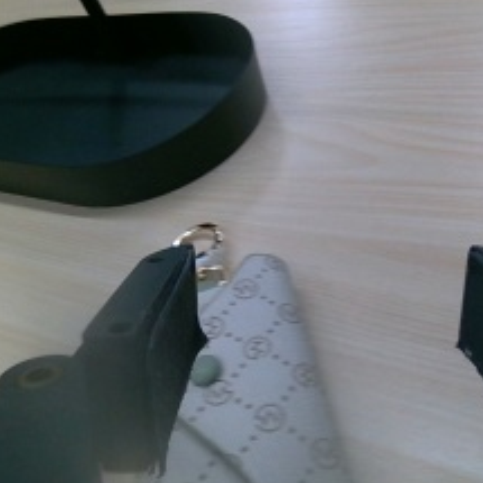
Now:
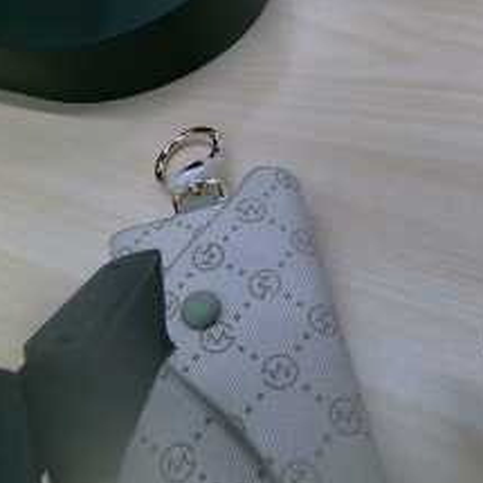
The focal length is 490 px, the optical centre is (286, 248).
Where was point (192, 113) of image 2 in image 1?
[197, 212]
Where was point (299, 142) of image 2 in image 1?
[288, 233]
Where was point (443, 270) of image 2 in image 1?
[410, 334]
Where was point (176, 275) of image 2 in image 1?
hidden
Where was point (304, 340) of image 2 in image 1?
[289, 392]
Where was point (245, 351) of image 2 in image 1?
[242, 402]
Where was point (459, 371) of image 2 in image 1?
[426, 419]
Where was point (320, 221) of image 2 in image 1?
[306, 297]
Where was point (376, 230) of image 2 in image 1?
[353, 303]
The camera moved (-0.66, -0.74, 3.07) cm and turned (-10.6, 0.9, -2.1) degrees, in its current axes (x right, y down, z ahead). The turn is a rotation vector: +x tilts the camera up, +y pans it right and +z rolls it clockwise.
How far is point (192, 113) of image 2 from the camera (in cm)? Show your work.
Same point in image 1: (197, 212)
Lens distortion: small
Without the rotation = (197, 212) rotated by (10.6, -0.9, 2.1) degrees = (189, 115)
Parallax in x = 189 − 192 = -3 px, too small to triangulate
Depth by eye ≈ 20.5 cm
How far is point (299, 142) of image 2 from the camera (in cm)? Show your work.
Same point in image 1: (288, 233)
Lens distortion: small
Without the rotation = (288, 233) rotated by (10.6, -0.9, 2.1) degrees = (282, 141)
Parallax in x = 282 − 299 = -17 px
Pixels from centre = 282 − 286 = -4 px
Depth = (focal length × move right − pixels from centre × move ahead) ÷ parallax = (490 × (-0.66) − (-4) × 3.07) ÷ (-17) = (-323.4 − (-12.28)) ÷ (-17) = -311.12 ÷ (-17) = 18.3 cm
